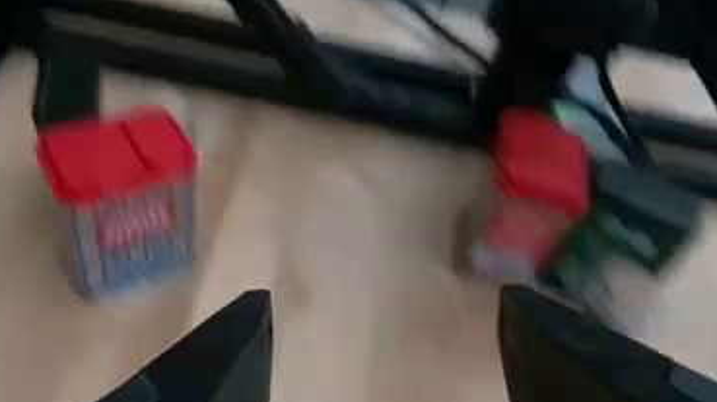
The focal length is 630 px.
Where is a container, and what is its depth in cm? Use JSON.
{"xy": [115, 160], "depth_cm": 28.2}
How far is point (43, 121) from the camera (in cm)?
29.6
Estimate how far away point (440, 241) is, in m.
0.39
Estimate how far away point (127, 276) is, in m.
0.32
